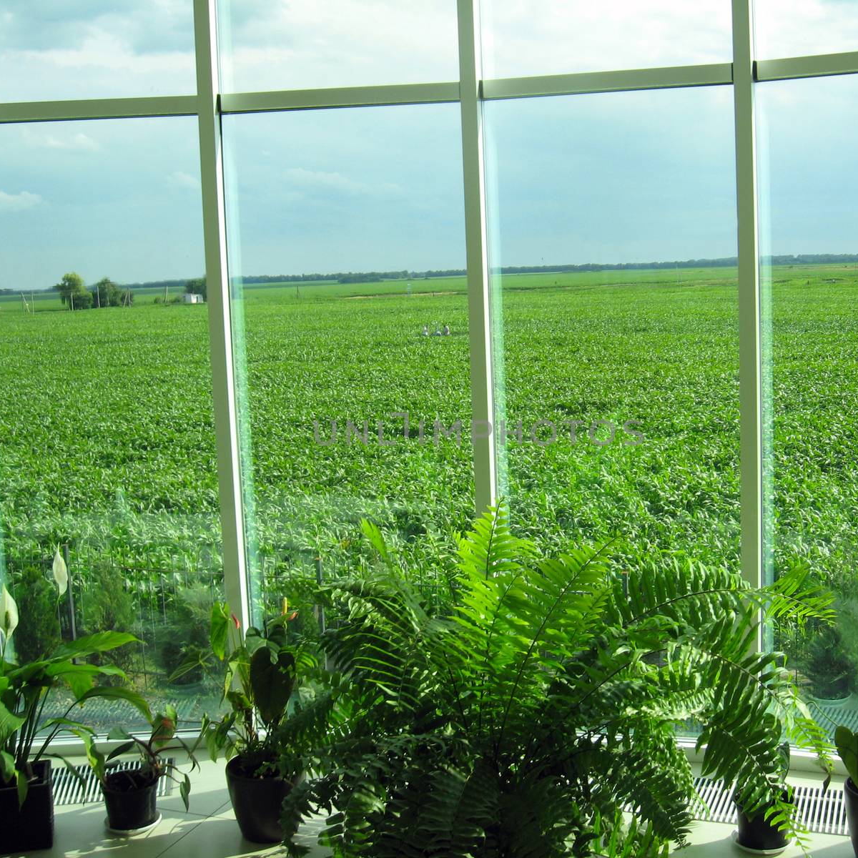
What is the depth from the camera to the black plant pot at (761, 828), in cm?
317.6
